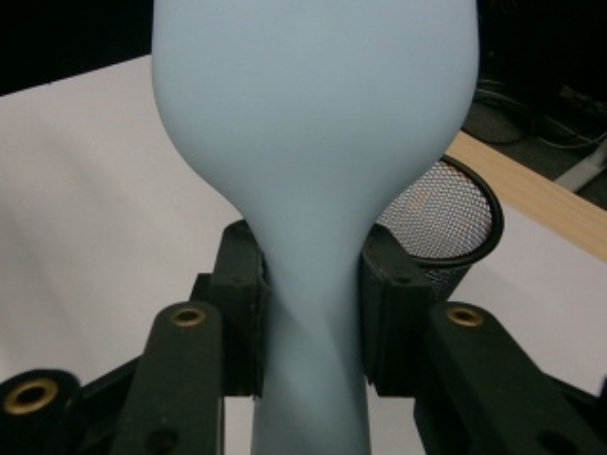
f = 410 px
For this image, determine the depth of the light blue hairbrush at <313, 143>. Tell me briefly.

About 7.1 cm.

For this image, determine the depth of the spot at pixel <50, 228>. Tell me briefly.

About 30.4 cm.

For this image, determine the depth of the spot at pixel <97, 25>. Tell me briefly.

About 74.3 cm.

For this image, determine the depth of the spot at pixel <173, 275>. Tell me briefly.

About 28.8 cm.

For this image, determine the depth of the spot at pixel <406, 308>. Tell me briefly.

About 7.5 cm.

For this image, determine the depth of the spot at pixel <270, 90>. Tell me briefly.

About 6.8 cm.

